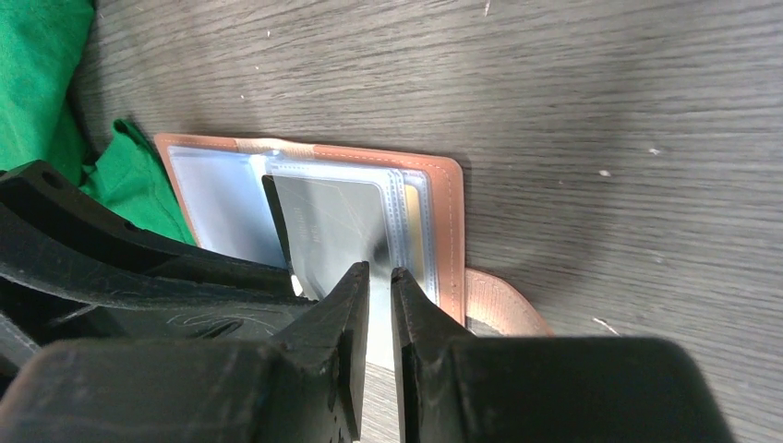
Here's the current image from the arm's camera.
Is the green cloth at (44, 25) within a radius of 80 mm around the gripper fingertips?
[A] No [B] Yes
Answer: [A]
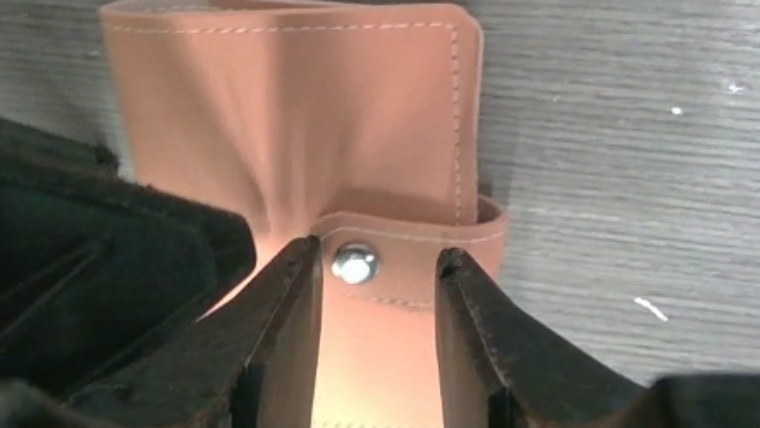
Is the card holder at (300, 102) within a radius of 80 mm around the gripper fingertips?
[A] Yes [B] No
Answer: [A]
